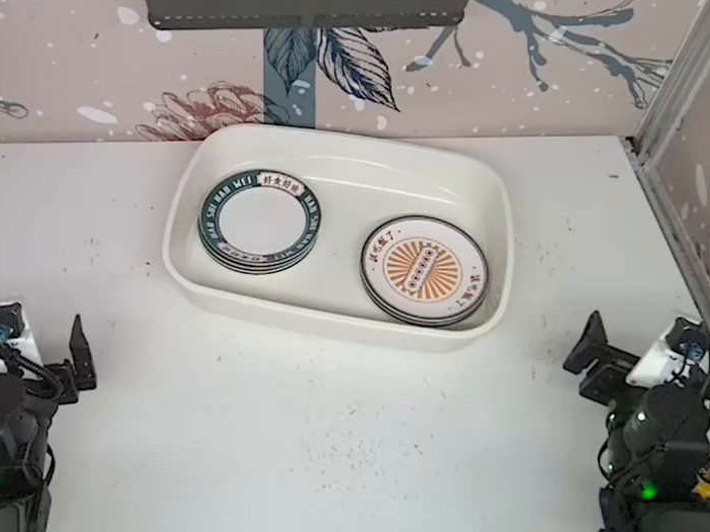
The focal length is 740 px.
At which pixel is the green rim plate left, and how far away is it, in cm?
(261, 220), 110.6 cm
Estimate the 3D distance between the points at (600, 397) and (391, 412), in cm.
24.5
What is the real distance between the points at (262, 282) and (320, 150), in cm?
22.4
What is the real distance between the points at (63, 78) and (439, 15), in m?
0.597
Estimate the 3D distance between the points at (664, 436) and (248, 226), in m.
0.608
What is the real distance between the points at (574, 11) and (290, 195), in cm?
50.0
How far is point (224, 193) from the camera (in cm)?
113.2
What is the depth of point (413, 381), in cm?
96.7
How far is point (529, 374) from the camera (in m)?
0.967
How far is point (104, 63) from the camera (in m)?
1.156
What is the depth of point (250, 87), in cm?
120.1
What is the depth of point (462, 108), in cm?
123.2
